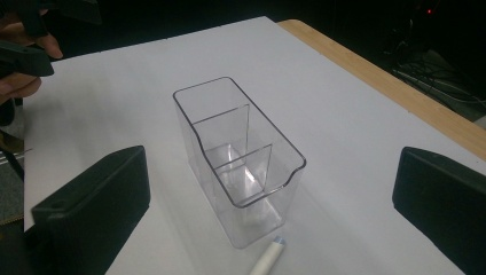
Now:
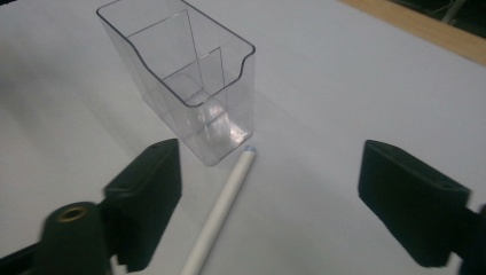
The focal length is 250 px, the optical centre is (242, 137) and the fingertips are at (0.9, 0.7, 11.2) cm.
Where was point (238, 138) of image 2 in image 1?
[271, 225]
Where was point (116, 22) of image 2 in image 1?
[186, 107]
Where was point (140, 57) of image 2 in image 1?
[201, 145]
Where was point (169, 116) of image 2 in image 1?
[208, 185]
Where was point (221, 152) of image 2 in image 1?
[251, 238]
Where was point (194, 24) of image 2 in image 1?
[252, 118]
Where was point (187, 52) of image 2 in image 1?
[239, 132]
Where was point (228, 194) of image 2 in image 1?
out of view
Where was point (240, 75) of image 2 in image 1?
[287, 182]
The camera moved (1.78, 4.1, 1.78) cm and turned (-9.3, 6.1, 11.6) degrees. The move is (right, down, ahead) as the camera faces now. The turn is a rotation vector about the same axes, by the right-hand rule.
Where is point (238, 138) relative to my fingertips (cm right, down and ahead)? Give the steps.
In image 1: (271, 225)
Lens distortion: small
With the camera's turn undone = (271, 225) rotated by (9.3, -6.1, -11.6) degrees = (256, 177)
Shift in y = 177 − 138 = 39 px
Pixels from centre = 177 − 137 = 40 px
Depth = (focal length × move down − pixels from centre × move ahead) ÷ shift = (250 × 4.1 − 40 × 1.78) ÷ 39 = (1025 − 71.2) ÷ 39 = 953.8 ÷ 39 = 24.5 cm
Right of the camera = (x − centre x) × depth ÷ focal length = (238 − 242) × 24.5 ÷ 250 = -0.4 cm
Down from the camera = (y − centre y) × depth ÷ focal length = (138 − 137) × 24.5 ÷ 250 = 0.1 cm
Offset = (right, down, depth) − fingertips = (-0.4, 0.1, 24.5) − (0.9, 0.7, 11.2) = (-1.3, -0.6, 13.3) cm
If I closed now, would that point be between the fingertips? no
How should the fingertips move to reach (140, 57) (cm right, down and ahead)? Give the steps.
In image 1: (201, 145)
Lens distortion: small
With the camera's turn undone = (201, 145) rotated by (9.3, -6.1, -11.6) degrees = (171, 115)
Shift in y = 115 − 57 = 58 px
Pixels from centre = 115 − 137 = -22 px
Depth = (focal length × move down − pixels from centre × move ahead) ÷ shift = (250 × 4.1 − (-22) × 1.78) ÷ 58 = (1025 − (-39.16)) ÷ 58 = 1064.16 ÷ 58 = 18.3 cm
Right of the camera = (x − centre x) × depth ÷ focal length = (140 − 242) × 18.3 ÷ 250 = -7.5 cm
Down from the camera = (y − centre y) × depth ÷ focal length = (57 − 137) × 18.3 ÷ 250 = -5.9 cm
Offset = (right, down, depth) − fingertips = (-7.5, -5.9, 18.3) − (0.9, 0.7, 11.2) = (-8.4, -6.6, 7.1) cm
If I closed now, would that point be between the fingertips? no
